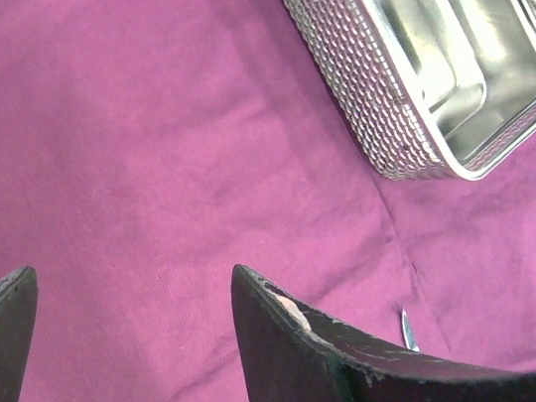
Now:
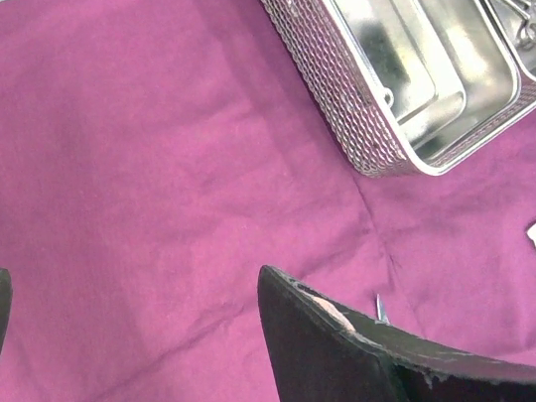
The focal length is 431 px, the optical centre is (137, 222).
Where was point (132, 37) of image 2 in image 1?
[130, 25]
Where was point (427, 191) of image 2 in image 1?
[449, 191]
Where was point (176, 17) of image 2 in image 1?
[179, 2]
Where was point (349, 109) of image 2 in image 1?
[377, 107]
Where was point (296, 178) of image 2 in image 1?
[315, 183]
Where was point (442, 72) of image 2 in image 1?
[463, 63]
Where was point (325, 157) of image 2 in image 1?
[344, 159]
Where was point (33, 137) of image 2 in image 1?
[19, 148]
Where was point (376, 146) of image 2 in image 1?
[407, 148]
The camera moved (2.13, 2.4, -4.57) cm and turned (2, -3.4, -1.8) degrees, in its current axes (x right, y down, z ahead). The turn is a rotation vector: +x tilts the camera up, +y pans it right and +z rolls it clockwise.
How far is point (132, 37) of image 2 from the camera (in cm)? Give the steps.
Match in image 1: (130, 25)
Lens distortion: small
Without the rotation = (130, 25) rotated by (-2, 3.4, 1.8) degrees = (161, 43)
Parallax in x = 161 - 132 = 29 px
Pixels from centre = 161 - 137 = 24 px
Depth = (focal length * move right - pixels from centre * move ahead) / parallax = (431 * 2.13 - 24 * (-4.57)) / 29 = (918.03 - (-109.68)) / 29 = 1027.71 / 29 = 35.4 cm
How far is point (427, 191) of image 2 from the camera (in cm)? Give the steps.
Match in image 1: (449, 191)
Lens distortion: small
Without the rotation = (449, 191) rotated by (-2, 3.4, 1.8) degrees = (490, 216)
Parallax in x = 490 - 427 = 63 px
Pixels from centre = 490 - 137 = 353 px
Depth = (focal length * move right - pixels from centre * move ahead) / parallax = (431 * 2.13 - 353 * (-4.57)) / 63 = (918.03 - (-1613.21)) / 63 = 2531.24 / 63 = 40.2 cm
